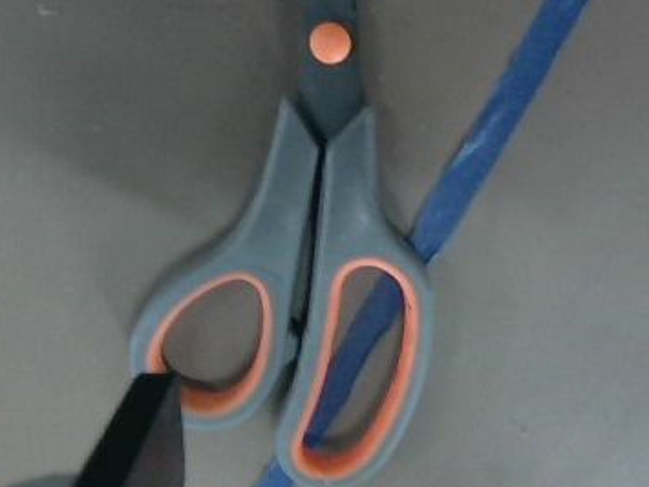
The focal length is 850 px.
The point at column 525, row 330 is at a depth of 9.3 inches.
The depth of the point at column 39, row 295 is 9.4 inches.
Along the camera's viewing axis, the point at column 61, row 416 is 9.8 inches out.
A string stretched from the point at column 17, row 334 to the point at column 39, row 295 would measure 0.5 inches.
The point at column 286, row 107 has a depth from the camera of 8.5 inches.
